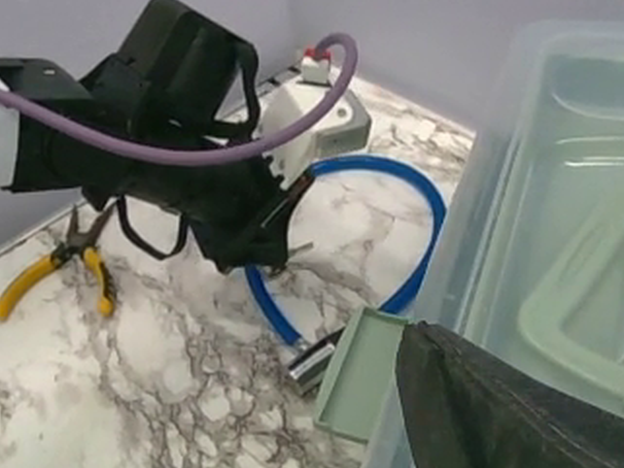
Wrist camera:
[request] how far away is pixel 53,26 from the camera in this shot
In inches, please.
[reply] Roughly 27.8 in.
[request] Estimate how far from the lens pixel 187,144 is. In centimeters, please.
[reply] 48.1 cm or so.
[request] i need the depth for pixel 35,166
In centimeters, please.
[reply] Its depth is about 41.4 cm.
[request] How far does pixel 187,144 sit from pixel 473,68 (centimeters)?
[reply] approx 33.1 cm
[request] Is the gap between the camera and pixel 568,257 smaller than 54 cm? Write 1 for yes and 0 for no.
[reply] 1
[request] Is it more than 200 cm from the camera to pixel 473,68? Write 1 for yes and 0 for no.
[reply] 0
